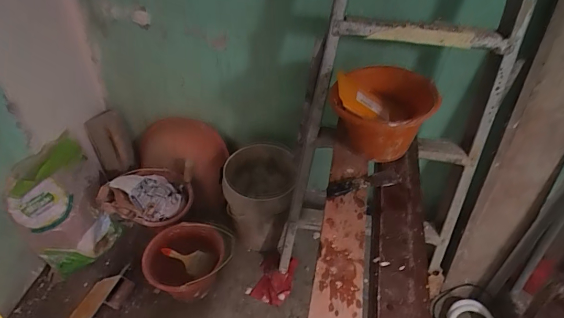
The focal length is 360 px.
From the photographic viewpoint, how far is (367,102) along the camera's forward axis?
885 mm

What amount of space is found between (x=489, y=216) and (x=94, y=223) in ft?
4.931

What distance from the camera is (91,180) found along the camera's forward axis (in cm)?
146.2

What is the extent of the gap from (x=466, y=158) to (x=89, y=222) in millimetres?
1382

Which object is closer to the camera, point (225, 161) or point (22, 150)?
point (22, 150)

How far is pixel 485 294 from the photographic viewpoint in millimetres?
1366

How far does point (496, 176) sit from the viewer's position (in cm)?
116.4

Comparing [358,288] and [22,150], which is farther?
[22,150]

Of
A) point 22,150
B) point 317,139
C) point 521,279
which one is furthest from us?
point 521,279

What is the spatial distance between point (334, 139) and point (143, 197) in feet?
2.630

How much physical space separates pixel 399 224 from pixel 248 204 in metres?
0.664

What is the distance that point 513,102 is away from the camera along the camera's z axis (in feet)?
3.359

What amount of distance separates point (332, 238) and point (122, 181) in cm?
93.3

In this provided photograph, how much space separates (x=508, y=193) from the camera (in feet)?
3.896

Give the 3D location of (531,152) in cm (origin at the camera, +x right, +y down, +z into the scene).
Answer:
(76.5, -2.0, 110.8)

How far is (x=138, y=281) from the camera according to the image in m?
1.417

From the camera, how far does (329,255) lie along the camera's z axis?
2.445ft

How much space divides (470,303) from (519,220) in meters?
0.366

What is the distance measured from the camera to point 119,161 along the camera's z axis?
1.772m

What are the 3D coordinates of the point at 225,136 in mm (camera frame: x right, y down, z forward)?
(-300, -118, 1923)

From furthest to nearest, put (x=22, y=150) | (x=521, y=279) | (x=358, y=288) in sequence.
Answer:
(x=521, y=279) → (x=22, y=150) → (x=358, y=288)

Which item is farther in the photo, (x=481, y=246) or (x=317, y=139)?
(x=481, y=246)

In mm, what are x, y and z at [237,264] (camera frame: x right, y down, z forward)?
(-182, 434, 1485)
